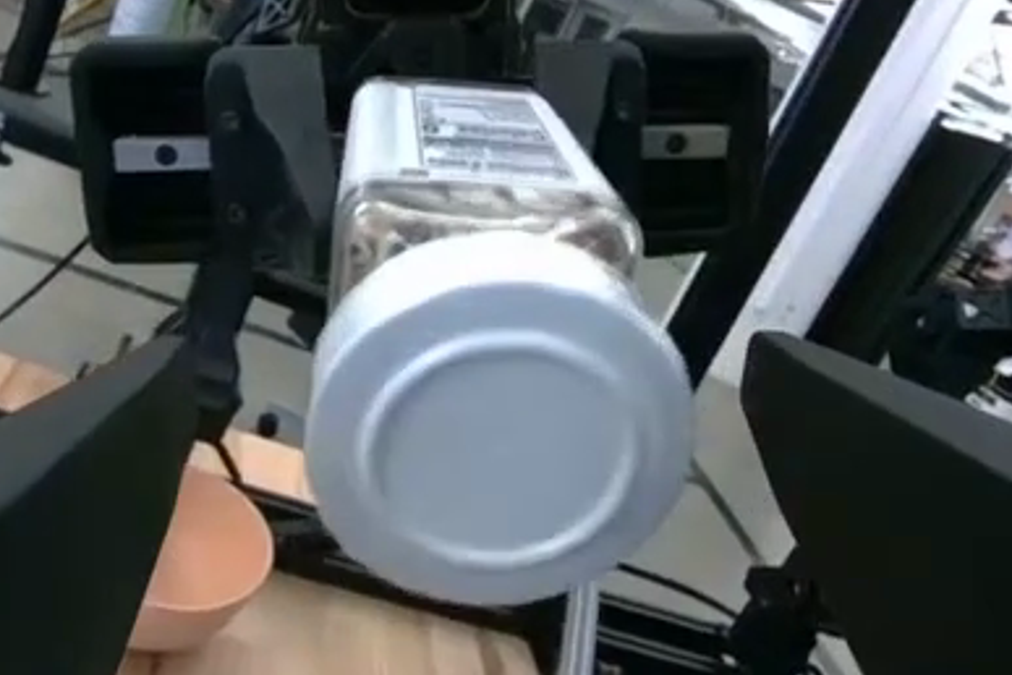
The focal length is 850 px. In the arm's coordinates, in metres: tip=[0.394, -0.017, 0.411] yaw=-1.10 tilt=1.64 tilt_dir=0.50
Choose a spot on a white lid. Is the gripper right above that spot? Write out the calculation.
White lid: at (498, 414)
Where the gripper would land: (472, 367)
Error right in the picture ≈ 0.000 m
Error up in the picture ≈ -0.017 m
Picture right, in the arm's axes = (cos(yaw), sin(yaw)) = (cos(-1.10), sin(-1.10)) = (0.454, -0.891)
Picture up, in the arm's axes = (-sin(yaw), cos(yaw)) = (0.891, 0.454)
Move = error right · picture right + error up · picture up = 0.000 · (0.454, -0.891) + (-0.017) · (0.891, 0.454) = (-0.015, -0.008) m
Goal = tip + move = (0.394, -0.017) + (-0.015, -0.008) = (0.379, -0.025) m
Length of the move = √((-0.015)² + (-0.008)²) = 0.017 m
Lined up (within 0.02 m)? 0.017 < 0.02, so yes
